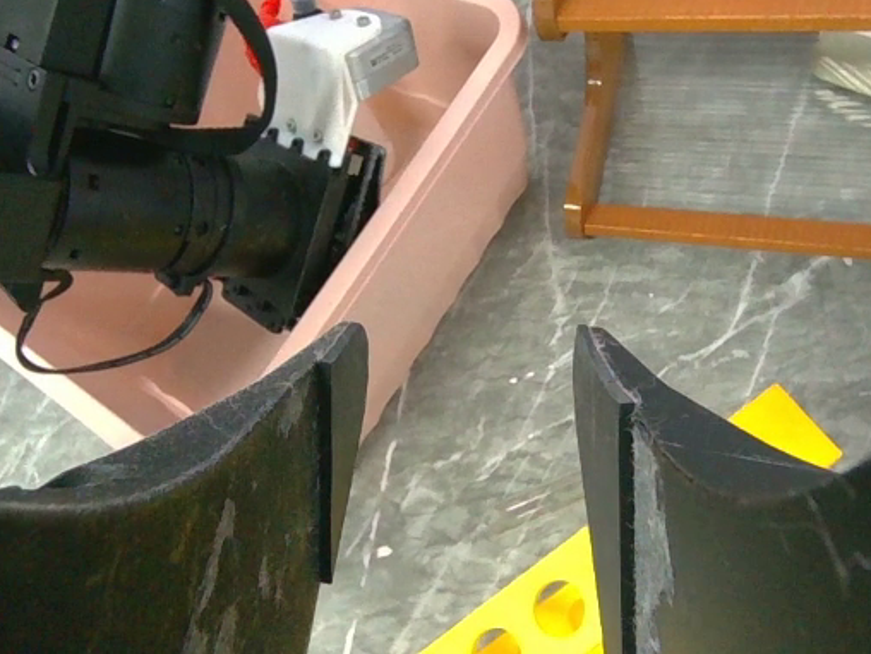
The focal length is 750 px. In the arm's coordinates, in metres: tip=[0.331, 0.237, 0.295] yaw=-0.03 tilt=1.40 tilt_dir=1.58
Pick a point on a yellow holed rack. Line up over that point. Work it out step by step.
Yellow holed rack: pixel (530, 629)
Going straight down, the gripper lands at: (623, 555)
Error right in the image ≈ -0.031 m
Error up in the image ≈ -0.039 m
Image right, in the arm's axes = (cos(yaw), sin(yaw)) = (cos(-0.03), sin(-0.03)) = (1.000, -0.030)
Image up, in the arm's axes = (-sin(yaw), cos(yaw)) = (0.030, 1.000)
Move = error right * image right + error up * image up = -0.031 * (1.000, -0.030) + (-0.039) * (0.030, 1.000) = (-0.032, -0.038) m
Goal = tip + move = (0.331, 0.237) + (-0.032, -0.038) = (0.299, 0.199) m
Distance to move = sqrt((-0.032)^2 + (-0.038)^2) = 0.050 m
Lined up before the move (within 0.02 m)? 0.050 >= 0.02, so no
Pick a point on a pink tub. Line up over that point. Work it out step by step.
Pink tub: pixel (465, 177)
Going straight down, the gripper lands at: (623, 555)
Error right in the image ≈ -0.059 m
Error up in the image ≈ 0.181 m
Image right, in the arm's axes = (cos(yaw), sin(yaw)) = (cos(-0.03), sin(-0.03)) = (1.000, -0.030)
Image up, in the arm's axes = (-sin(yaw), cos(yaw)) = (0.030, 1.000)
Move = error right * image right + error up * image up = -0.059 * (1.000, -0.030) + 0.181 * (0.030, 1.000) = (-0.054, 0.183) m
Goal = tip + move = (0.331, 0.237) + (-0.054, 0.183) = (0.277, 0.420) m
Distance to move = sqrt((-0.054)^2 + 0.183^2) = 0.191 m
Lined up before the move (within 0.02 m)? 0.191 >= 0.02, so no
